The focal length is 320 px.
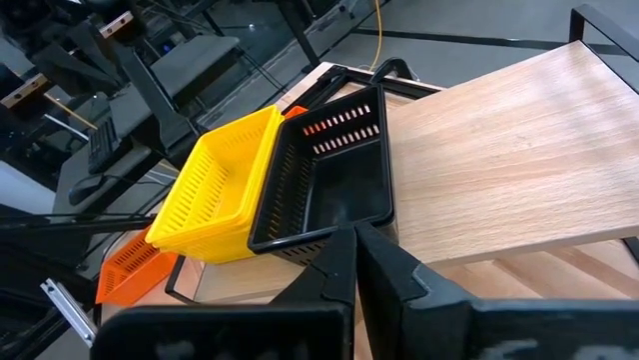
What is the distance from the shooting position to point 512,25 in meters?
2.188

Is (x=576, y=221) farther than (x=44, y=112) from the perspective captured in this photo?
No

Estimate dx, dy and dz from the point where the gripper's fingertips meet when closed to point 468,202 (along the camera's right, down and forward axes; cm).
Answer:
(10.0, -0.1, 14.1)

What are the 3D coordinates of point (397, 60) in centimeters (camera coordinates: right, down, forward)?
(15.6, -25.7, 70.0)

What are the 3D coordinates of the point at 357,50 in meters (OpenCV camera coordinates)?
(0.308, -1.228, 3.085)

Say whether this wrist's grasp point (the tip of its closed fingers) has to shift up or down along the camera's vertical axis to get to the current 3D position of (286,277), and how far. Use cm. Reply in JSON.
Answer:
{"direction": "down", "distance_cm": 6.9}

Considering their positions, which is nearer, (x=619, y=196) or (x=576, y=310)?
(x=576, y=310)

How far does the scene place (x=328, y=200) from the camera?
31.4cm

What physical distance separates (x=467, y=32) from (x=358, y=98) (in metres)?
2.537

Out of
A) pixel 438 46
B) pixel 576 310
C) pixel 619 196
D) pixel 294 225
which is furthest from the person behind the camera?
pixel 438 46

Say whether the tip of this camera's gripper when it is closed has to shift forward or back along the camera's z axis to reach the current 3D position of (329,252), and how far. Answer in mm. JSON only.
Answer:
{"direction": "back", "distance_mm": 29}

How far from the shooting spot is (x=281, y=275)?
11.51 inches

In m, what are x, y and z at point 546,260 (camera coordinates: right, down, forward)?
(0.230, 0.084, 0.334)

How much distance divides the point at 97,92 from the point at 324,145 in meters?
0.277

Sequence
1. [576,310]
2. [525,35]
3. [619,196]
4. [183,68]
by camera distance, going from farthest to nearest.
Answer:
1. [525,35]
2. [183,68]
3. [619,196]
4. [576,310]

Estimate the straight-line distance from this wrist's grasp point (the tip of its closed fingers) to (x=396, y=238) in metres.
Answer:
0.151

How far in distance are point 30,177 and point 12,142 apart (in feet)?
1.128

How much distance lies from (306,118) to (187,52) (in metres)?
1.183

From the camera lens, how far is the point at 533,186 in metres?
0.233

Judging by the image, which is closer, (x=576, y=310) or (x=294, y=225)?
(x=576, y=310)

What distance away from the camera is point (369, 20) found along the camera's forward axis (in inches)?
136.21

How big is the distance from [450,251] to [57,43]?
447mm

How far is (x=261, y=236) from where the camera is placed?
25.5cm

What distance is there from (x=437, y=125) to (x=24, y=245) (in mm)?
749

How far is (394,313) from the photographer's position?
0.064 m

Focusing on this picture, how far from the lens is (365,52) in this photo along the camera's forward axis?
2997 millimetres

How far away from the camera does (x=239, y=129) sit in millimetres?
379
